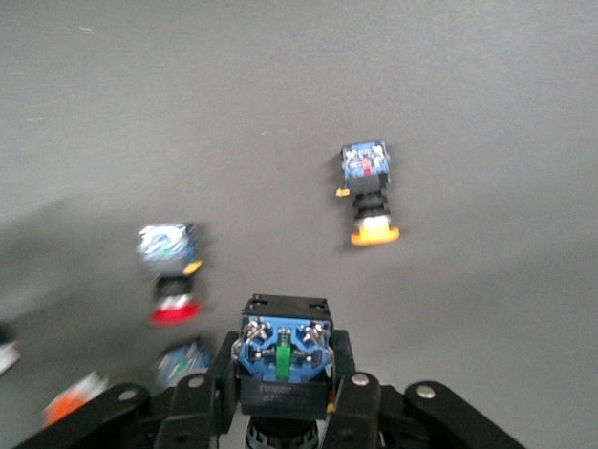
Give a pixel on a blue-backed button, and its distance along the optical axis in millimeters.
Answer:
(283, 349), 128 millimeters

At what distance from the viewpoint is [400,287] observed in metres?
0.319

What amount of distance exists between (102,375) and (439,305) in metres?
0.306

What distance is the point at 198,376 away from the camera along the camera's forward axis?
11.9cm

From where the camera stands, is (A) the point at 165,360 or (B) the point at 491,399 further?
(B) the point at 491,399

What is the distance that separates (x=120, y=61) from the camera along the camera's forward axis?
0.300 meters

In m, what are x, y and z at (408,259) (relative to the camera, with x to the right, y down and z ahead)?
(0.094, 0.030, 0.316)

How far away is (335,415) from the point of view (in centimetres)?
9.3

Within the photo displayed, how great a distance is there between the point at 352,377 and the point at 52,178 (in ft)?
1.011

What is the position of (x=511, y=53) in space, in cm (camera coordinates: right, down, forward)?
(17.2, -13.8, 29.6)

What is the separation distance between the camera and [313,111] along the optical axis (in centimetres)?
30.3

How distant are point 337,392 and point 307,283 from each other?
19.8cm

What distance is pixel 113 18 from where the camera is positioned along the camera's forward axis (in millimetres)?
296

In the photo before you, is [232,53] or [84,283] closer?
[232,53]

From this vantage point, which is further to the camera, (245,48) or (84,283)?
(84,283)

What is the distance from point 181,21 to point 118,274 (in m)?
0.216

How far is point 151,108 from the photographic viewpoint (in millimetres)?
303

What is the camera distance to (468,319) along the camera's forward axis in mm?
322
